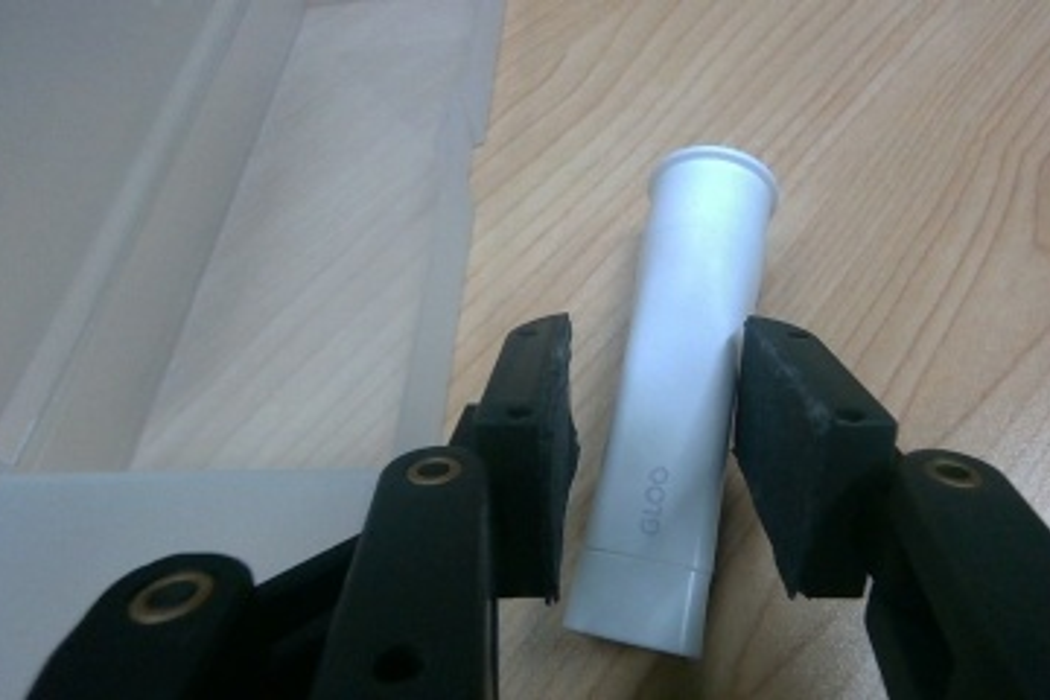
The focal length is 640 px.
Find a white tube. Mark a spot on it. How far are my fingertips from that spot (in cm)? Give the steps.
Where the fingertips would meet: at (652, 392), depth ≈ 11.4 cm
White tube: at (637, 596), depth ≈ 9.1 cm
Ahead = object depth − fingertip depth = 9.1 − 11.4 = -2.3 cm
Right of the fingertips ≈ -0.4 cm
Down from the fingertips ≈ 2.8 cm
Straight-line distance = √(ahead² + right² + down²) = √((-2.3)² + (-0.4)² + 2.8²) = 3.6 cm
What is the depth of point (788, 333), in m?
0.090
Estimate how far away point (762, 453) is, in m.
0.089
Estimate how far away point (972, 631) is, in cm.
5.0
